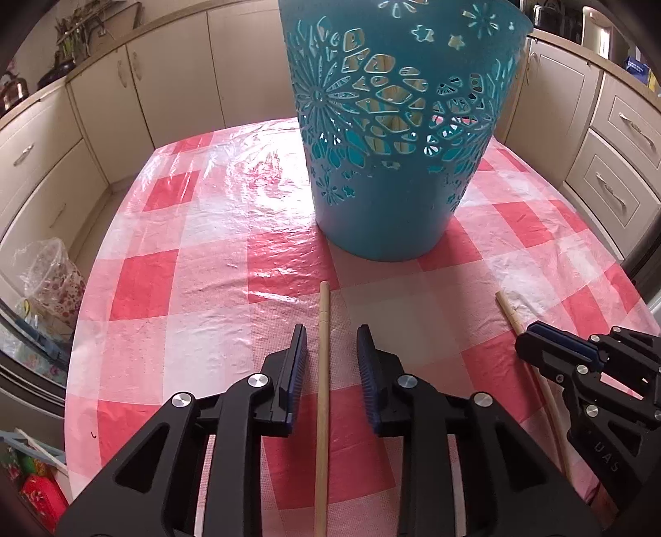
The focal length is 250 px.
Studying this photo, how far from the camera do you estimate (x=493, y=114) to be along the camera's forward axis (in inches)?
3.18

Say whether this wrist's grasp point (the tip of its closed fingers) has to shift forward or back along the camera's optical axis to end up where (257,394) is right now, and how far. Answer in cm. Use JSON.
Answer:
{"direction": "back", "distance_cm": 5.9}

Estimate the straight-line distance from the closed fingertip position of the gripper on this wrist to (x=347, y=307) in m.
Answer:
0.020

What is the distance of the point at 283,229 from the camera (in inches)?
6.99

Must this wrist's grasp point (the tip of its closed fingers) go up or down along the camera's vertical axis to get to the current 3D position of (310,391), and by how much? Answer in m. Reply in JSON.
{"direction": "down", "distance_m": 0.024}

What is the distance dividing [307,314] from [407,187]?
0.275 feet

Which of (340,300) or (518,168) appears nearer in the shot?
(340,300)

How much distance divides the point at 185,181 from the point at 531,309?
1.047 feet

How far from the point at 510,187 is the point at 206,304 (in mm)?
309

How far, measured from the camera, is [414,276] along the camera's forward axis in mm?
153

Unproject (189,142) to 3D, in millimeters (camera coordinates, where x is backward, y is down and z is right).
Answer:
(-271, -167, -185)

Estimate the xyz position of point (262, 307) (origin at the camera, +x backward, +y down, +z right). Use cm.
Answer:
(-13.9, 2.2, -3.7)

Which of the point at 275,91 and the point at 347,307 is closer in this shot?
the point at 347,307

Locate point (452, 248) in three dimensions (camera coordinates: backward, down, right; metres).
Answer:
(-0.168, -0.014, 0.089)

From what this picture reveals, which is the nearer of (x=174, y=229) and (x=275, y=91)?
(x=174, y=229)

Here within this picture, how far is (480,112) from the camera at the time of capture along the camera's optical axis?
0.077 metres

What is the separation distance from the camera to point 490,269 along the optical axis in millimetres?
156

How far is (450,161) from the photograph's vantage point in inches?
3.84

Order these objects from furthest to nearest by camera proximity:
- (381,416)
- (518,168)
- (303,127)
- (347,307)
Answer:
(518,168), (347,307), (303,127), (381,416)

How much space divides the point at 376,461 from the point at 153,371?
12.6 centimetres

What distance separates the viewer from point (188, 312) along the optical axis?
0.443 ft

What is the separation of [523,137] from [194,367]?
1100 millimetres

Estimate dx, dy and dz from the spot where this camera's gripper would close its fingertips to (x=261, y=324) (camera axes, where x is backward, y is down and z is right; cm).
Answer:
(-0.3, -0.4, -3.6)

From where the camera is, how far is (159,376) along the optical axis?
0.109m

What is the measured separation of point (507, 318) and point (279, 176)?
0.215 meters

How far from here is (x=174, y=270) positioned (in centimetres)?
15.3

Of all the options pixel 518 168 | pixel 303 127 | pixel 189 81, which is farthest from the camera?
pixel 189 81
